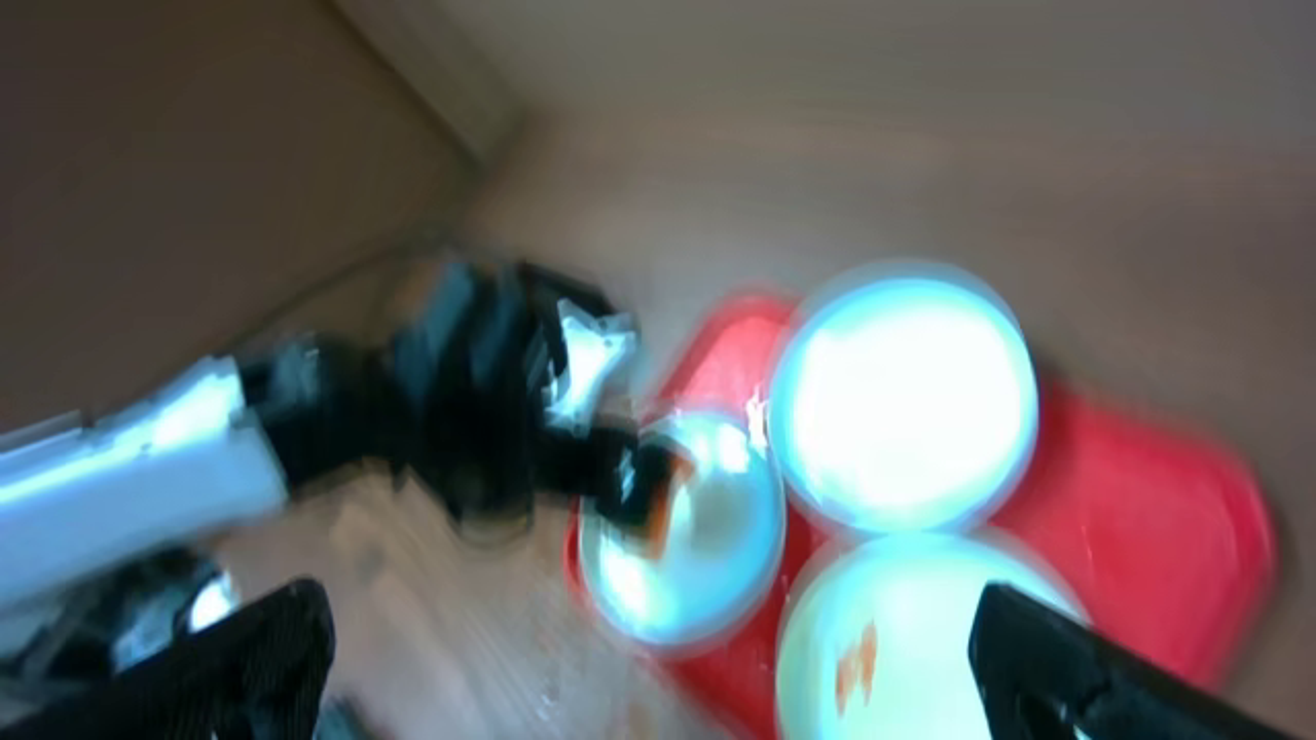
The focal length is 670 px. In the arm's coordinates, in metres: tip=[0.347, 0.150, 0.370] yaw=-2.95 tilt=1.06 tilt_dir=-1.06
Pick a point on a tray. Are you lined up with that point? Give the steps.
Tray: at (1136, 506)
Where the gripper would land if it went straight down: (975, 730)
Offset right in the picture ≈ 0.113 m
Offset up in the picture ≈ 0.113 m
Picture right, in the arm's axes = (cos(yaw), sin(yaw)) = (cos(-2.95), sin(-2.95)) = (-0.982, -0.190)
Picture up, in the arm's axes = (-sin(yaw), cos(yaw)) = (0.190, -0.982)
Move = offset right × picture right + offset up × picture up = 0.113 × (-0.982, -0.190) + 0.113 × (0.190, -0.982) = (-0.089, -0.132) m
Target = tip + move = (0.347, 0.150) + (-0.089, -0.132) = (0.258, 0.018) m
Distance to move = √((-0.089)² + (-0.132)²) = 0.159 m
Lined up (within 0.02 m)? 0.159 ≥ 0.02, so no
